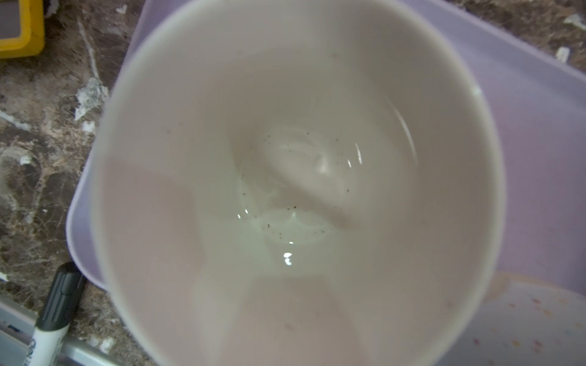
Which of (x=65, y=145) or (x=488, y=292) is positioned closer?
(x=488, y=292)

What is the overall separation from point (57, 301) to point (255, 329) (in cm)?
14.9

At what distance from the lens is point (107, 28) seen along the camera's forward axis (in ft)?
0.43

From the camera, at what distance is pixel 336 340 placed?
0.213 ft

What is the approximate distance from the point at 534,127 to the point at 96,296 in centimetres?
29.9

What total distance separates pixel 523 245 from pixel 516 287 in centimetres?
4.5

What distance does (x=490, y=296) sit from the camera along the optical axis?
9.8 cm

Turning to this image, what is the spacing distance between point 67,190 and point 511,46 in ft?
0.92

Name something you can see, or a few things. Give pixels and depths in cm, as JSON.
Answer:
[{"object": "white speckled cup", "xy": [523, 329], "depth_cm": 8.0}]

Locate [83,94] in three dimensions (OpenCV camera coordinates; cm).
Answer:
(-13.5, -5.4, 13.4)

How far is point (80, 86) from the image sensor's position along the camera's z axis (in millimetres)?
134

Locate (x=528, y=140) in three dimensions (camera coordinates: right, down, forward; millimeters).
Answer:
(140, -24, 121)

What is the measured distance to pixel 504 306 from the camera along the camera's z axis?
9.1 cm

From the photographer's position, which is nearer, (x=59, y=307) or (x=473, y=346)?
(x=473, y=346)

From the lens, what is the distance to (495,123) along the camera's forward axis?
12.1 centimetres

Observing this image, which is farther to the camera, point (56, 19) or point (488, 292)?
point (56, 19)

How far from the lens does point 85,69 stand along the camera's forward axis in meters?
0.13

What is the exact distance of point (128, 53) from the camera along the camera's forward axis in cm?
11.6
